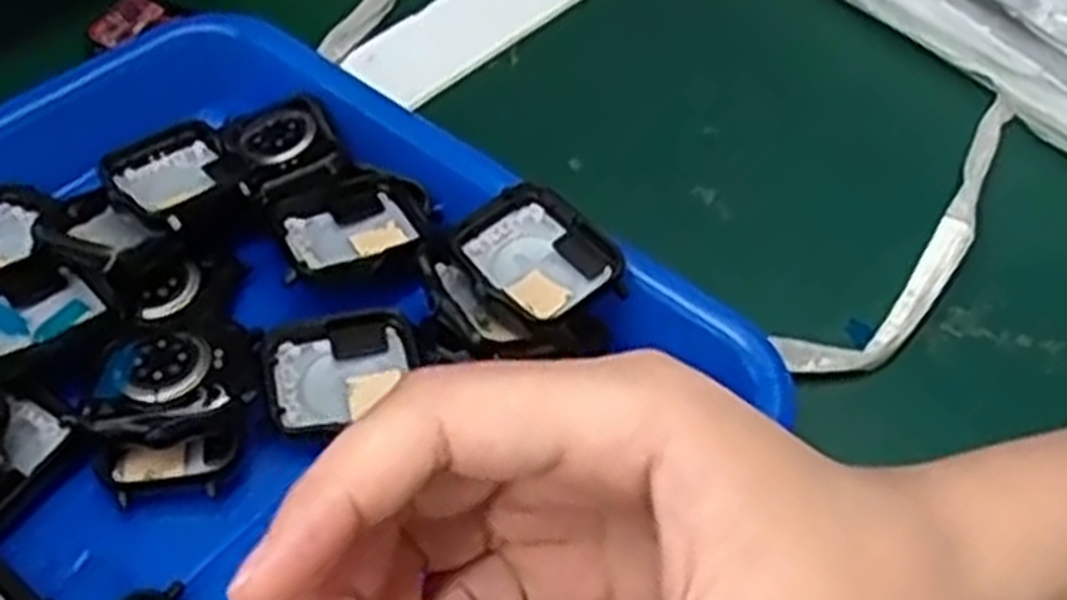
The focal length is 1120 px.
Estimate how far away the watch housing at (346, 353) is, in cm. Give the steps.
Opposite edges: (265, 386), (418, 359)
Actual size ≈ 4.2 cm
Apparent size = √((418 − 265)² + (386 − 359)²) = 155 px
Distance from the camera = focal length × actual size ÷ apparent size = 1120 × 4.2 ÷ 155 = 30.3 cm
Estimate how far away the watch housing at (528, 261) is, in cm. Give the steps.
Opposite edges: (506, 189), (624, 293)
Actual size ≈ 4.4 cm
Apparent size = √((624 − 506)² + (293 − 189)²) = 157 px
Distance from the camera = focal length × actual size ÷ apparent size = 1120 × 4.4 ÷ 157 = 31.4 cm
